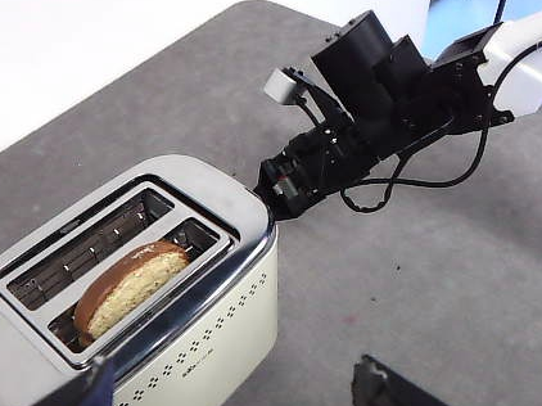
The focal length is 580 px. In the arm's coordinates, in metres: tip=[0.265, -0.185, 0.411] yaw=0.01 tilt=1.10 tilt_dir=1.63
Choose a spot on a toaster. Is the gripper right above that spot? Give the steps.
Toaster: at (181, 351)
Going straight down, the gripper lands: below the image
Offset right in the image ~ -0.060 m
Offset up in the image ~ 0.163 m
Image right, in the arm's axes = (cos(yaw), sin(yaw)) = (cos(0.01), sin(0.01)) = (1.000, 0.010)
Image up, in the arm's axes = (-sin(yaw), cos(yaw)) = (-0.010, 1.000)
Move = offset right * image right + offset up * image up = -0.060 * (1.000, 0.010) + 0.163 * (-0.010, 1.000) = (-0.062, 0.162) m
Goal = tip + move = (0.265, -0.185) + (-0.062, 0.162) = (0.203, -0.023) m
Distance to move = sqrt((-0.062)**2 + 0.162**2) = 0.173 m
Lined up (within 0.02 m)? 0.173 >= 0.02, so no
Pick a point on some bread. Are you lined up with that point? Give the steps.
Bread: at (150, 265)
Going straight down, the gripper lands: below the image
Offset right in the image ~ -0.080 m
Offset up in the image ~ 0.212 m
Image right, in the arm's axes = (cos(yaw), sin(yaw)) = (cos(0.01), sin(0.01)) = (1.000, 0.010)
Image up, in the arm's axes = (-sin(yaw), cos(yaw)) = (-0.010, 1.000)
Move = offset right * image right + offset up * image up = -0.080 * (1.000, 0.010) + 0.212 * (-0.010, 1.000) = (-0.082, 0.211) m
Goal = tip + move = (0.265, -0.185) + (-0.082, 0.211) = (0.183, 0.026) m
Distance to move = sqrt((-0.082)**2 + 0.211**2) = 0.226 m
Lined up (within 0.02 m)? 0.226 >= 0.02, so no
